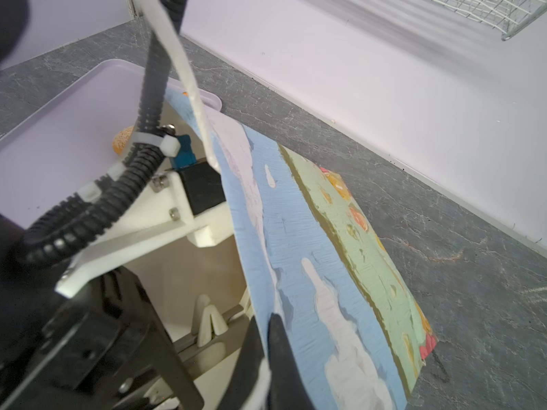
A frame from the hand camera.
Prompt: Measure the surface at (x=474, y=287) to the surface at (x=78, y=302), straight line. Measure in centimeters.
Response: About 51.4 cm.

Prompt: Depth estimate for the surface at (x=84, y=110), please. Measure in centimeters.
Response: About 40.0 cm.

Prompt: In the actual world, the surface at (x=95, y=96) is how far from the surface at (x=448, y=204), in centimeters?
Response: About 71.3 cm.

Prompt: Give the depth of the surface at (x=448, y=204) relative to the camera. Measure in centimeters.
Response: About 46.7 cm.

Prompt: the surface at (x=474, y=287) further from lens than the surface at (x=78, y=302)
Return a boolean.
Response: True

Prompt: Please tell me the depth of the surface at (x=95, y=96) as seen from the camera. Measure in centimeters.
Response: About 42.0 cm.

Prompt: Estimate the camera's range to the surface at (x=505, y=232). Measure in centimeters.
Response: About 47.0 cm.

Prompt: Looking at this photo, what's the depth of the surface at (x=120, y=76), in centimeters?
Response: About 45.9 cm.

